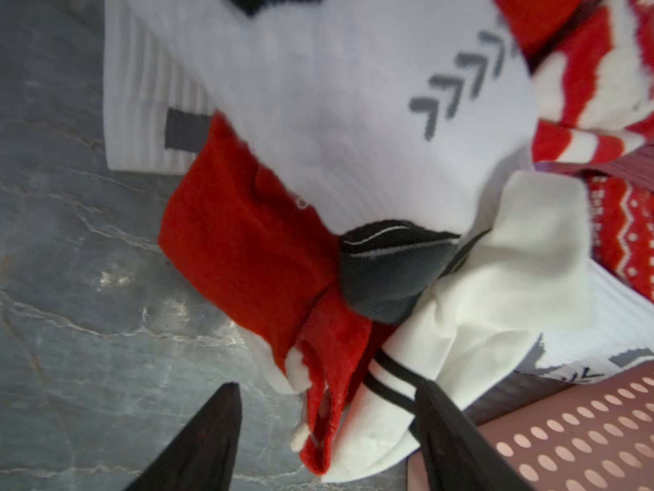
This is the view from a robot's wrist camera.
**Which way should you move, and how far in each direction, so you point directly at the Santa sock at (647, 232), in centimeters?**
17.2 to the right, 2.6 up

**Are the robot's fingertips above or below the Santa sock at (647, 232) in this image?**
below

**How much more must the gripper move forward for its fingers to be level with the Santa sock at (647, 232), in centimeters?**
7.0

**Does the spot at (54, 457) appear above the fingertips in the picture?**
no

